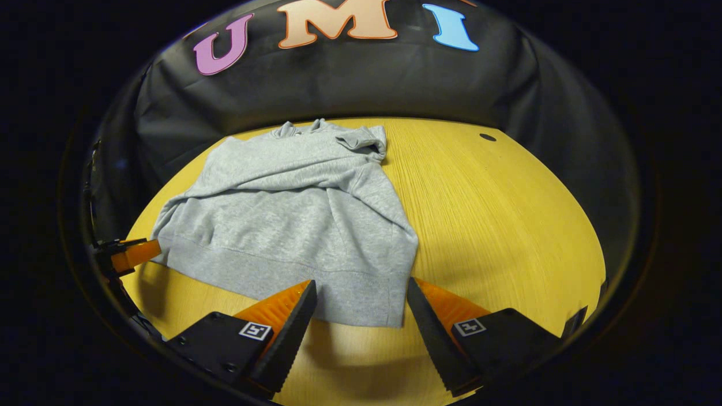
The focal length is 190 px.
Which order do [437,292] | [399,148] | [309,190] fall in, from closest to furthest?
[437,292] < [309,190] < [399,148]

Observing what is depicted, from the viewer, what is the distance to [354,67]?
0.402 metres

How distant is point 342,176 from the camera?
243 mm

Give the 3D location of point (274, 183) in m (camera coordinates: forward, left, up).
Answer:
(0.247, 0.125, 0.033)

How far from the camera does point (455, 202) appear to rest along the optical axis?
219mm

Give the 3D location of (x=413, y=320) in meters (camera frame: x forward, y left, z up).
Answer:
(0.118, -0.043, -0.108)

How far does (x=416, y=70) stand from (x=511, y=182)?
44.6 centimetres

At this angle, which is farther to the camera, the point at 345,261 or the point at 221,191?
the point at 221,191

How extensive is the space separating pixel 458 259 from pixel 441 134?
14.94 inches

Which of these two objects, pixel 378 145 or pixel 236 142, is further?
pixel 236 142

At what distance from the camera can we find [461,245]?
169mm

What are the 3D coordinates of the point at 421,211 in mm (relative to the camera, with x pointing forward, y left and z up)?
(212, -73, -11)

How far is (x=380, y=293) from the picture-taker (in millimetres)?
137

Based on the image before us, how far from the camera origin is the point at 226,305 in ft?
0.395

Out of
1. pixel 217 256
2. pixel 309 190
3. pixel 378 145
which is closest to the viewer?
pixel 217 256

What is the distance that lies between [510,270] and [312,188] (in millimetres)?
274

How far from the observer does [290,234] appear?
19.0 centimetres

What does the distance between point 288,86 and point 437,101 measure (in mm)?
471

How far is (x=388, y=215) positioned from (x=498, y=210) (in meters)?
0.158

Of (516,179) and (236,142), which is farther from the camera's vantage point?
(236,142)

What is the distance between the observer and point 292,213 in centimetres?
21.5

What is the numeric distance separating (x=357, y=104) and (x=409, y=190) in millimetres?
414

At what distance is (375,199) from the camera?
8.54 inches
